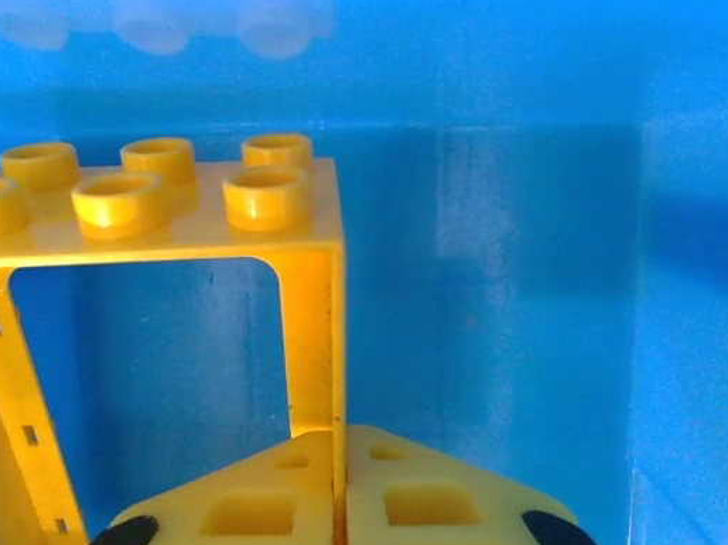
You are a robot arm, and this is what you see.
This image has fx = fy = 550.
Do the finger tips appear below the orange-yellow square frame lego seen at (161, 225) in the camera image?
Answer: Yes
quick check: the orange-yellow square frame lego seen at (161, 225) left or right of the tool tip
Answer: Left
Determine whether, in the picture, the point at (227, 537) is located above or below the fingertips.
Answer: Below
